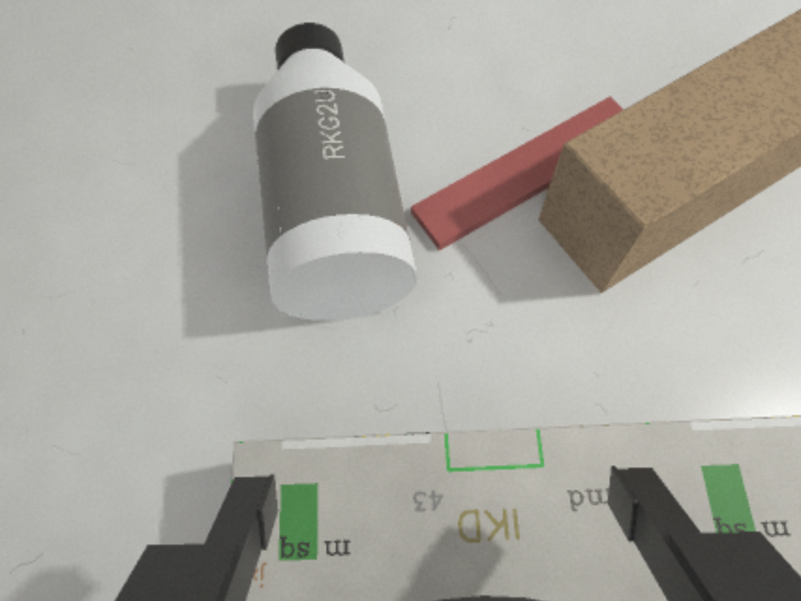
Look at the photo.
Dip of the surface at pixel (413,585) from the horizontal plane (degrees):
0 deg
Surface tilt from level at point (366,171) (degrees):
34 deg
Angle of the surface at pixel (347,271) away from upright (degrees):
0 deg
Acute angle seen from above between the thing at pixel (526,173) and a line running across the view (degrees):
32 deg
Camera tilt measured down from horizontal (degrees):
65 deg
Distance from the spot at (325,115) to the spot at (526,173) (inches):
3.8 in
